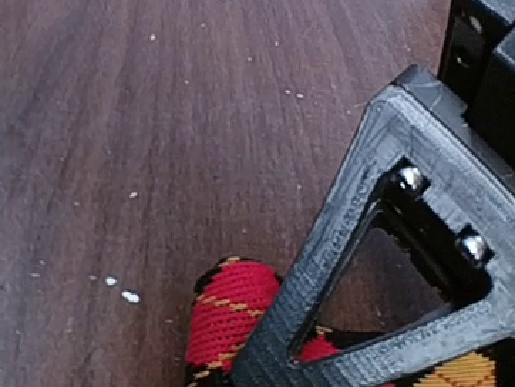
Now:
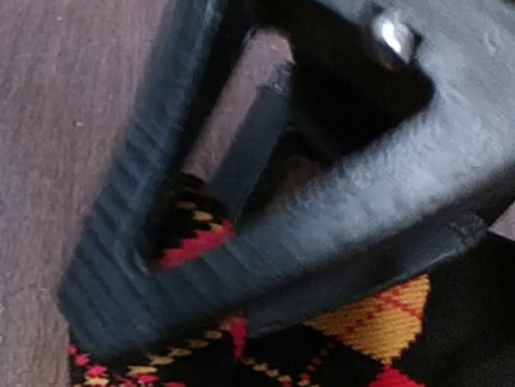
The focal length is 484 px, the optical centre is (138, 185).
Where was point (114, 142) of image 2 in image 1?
[247, 197]
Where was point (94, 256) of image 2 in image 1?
moved
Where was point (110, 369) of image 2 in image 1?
moved
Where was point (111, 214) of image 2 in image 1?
moved
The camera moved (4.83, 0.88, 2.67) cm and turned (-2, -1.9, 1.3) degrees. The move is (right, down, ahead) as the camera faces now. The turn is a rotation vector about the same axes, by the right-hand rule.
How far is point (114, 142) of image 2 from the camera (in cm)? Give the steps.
In image 1: (247, 197)
Lens distortion: small
With the camera's turn undone = (247, 197) rotated by (2, 1.9, -1.3) degrees = (264, 177)
Disparity in x = 264 - 114 = 150 px
Pixels from centre = 264 - 138 = 126 px
Depth = (focal length * move right - pixels from centre * move ahead) / disparity = (484 * 4.83 - 126 * 2.67) / 150 = (2337.72 - 336.42) / 150 = 2001.3 / 150 = 13.3 cm
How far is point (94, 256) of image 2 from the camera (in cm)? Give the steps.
In image 1: it moved, so can't triangulate
Depth ~ 7.5 cm
